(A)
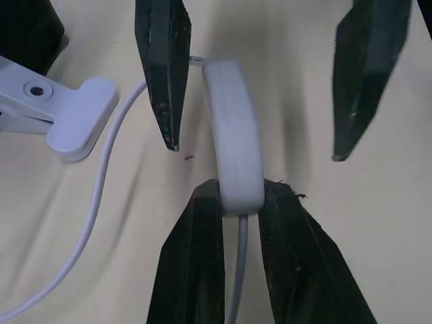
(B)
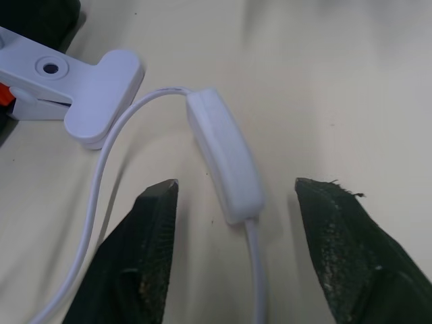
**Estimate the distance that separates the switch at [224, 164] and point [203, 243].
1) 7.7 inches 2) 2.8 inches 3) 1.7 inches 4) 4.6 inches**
3

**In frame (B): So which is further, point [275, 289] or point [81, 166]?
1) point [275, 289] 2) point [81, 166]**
2

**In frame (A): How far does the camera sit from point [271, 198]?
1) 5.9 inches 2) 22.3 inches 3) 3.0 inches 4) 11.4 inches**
3

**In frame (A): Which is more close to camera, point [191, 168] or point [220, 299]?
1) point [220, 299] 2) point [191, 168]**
1

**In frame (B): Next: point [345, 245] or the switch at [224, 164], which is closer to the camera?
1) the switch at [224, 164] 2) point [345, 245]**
2

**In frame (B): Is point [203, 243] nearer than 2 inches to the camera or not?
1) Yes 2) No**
2

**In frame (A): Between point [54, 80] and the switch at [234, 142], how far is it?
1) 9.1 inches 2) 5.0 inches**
1

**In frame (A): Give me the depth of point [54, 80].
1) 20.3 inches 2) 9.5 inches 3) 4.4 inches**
2

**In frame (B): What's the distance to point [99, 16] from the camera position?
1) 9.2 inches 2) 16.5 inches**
1

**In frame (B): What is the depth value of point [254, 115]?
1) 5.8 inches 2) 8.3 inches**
1

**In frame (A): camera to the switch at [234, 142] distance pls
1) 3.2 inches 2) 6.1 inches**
1

